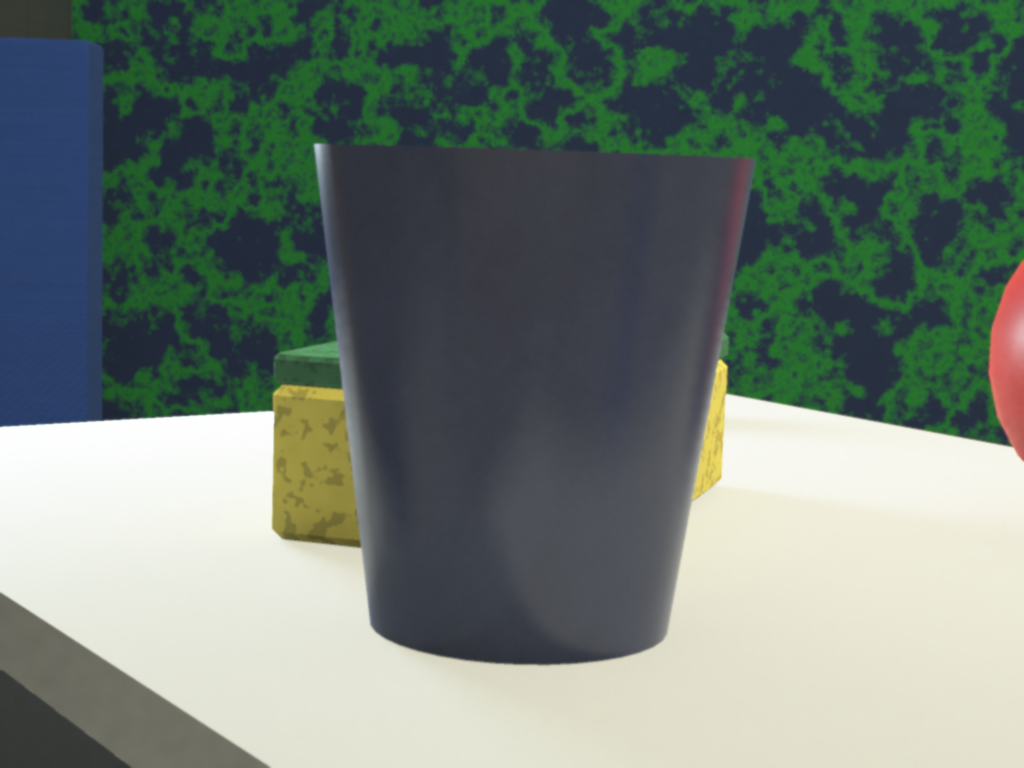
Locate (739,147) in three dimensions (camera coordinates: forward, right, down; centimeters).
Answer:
(397.4, 51.7, -53.7)

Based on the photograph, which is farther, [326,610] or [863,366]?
[863,366]

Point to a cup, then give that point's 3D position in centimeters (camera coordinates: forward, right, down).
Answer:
(527, 385), at (25.1, 0.2, 0.0)

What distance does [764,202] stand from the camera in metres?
3.97

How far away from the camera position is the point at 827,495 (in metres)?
0.41

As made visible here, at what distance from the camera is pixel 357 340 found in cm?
26.4

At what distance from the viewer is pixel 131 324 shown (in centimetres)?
441.4

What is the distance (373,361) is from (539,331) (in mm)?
28

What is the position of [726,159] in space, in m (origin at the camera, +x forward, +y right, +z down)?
(0.257, 0.031, -0.033)

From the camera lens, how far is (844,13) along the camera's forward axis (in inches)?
152.82

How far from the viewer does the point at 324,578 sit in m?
0.31

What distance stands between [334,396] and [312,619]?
62 millimetres

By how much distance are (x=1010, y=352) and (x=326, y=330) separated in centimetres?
395.1

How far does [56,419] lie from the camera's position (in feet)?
8.36

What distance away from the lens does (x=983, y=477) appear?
17.43 inches

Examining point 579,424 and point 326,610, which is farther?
point 326,610

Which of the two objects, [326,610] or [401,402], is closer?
[401,402]

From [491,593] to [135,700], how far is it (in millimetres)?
54
